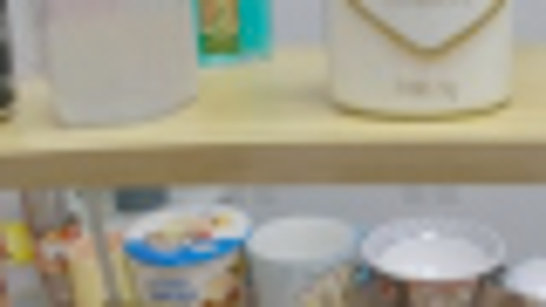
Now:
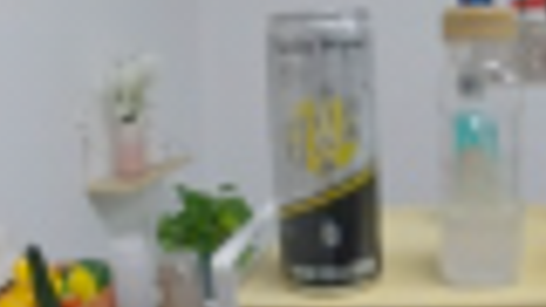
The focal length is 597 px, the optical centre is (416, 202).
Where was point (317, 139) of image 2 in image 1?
out of view
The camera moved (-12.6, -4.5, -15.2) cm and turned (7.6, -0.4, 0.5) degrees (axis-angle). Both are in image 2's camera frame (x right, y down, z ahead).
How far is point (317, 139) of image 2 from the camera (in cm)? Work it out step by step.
In image 1: out of view, so can't triangulate
Estimated depth ≈ 28.4 cm
